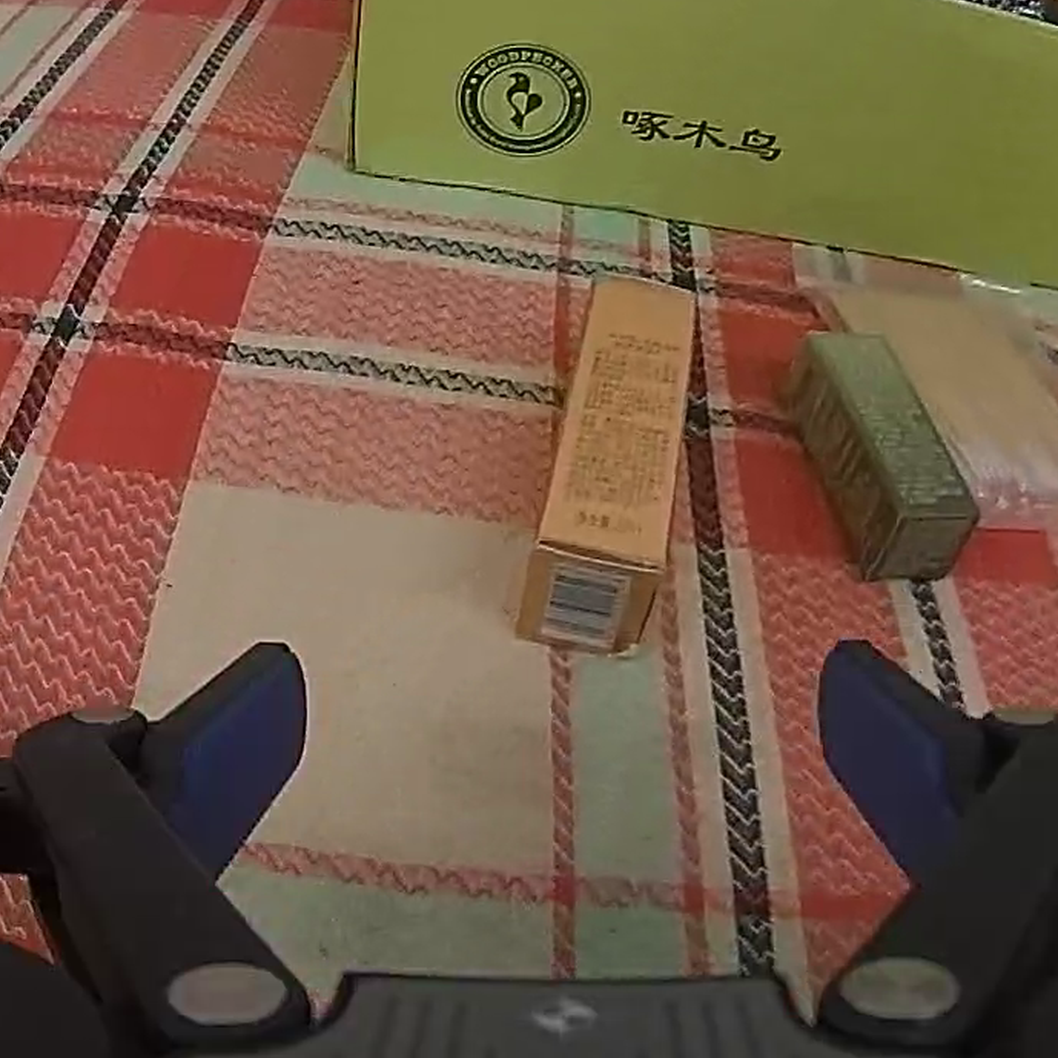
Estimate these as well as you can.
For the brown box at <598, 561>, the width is 2.4 cm.
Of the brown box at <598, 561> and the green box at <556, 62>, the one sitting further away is the green box.
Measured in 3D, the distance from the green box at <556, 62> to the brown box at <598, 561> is 15.2 cm.
